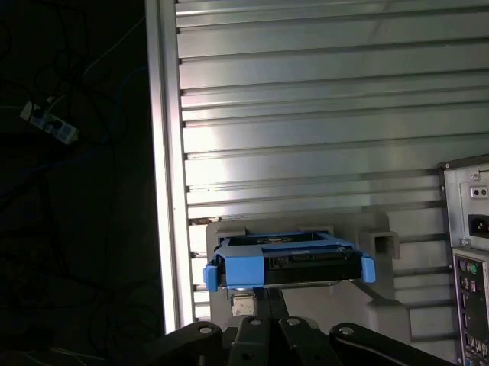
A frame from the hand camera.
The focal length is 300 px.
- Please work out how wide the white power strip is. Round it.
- 0.07 m
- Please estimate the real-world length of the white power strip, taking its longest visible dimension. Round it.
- 0.24 m
